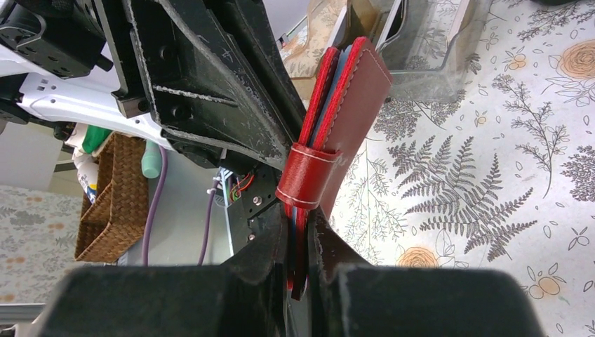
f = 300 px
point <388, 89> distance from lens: 5.0 inches
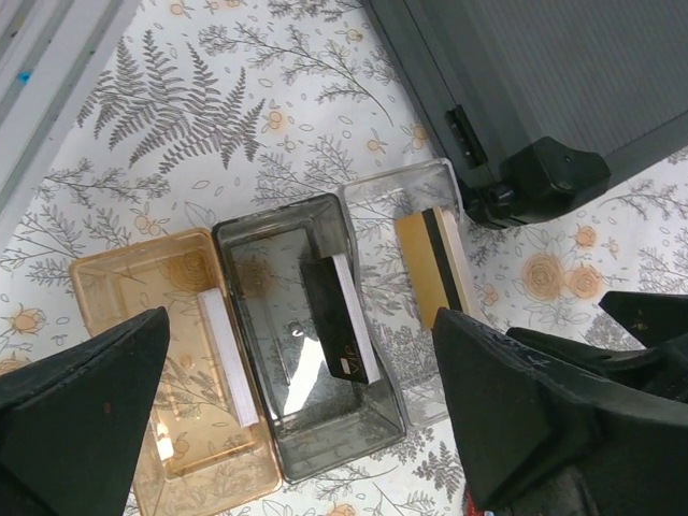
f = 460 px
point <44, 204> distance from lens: 11.8 inches
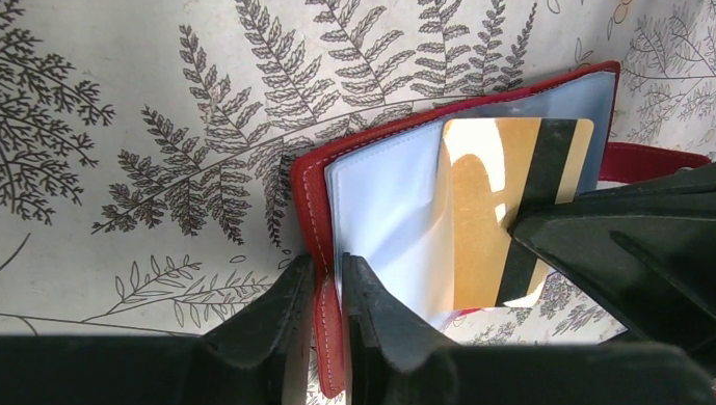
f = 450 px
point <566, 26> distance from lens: 7.0 inches
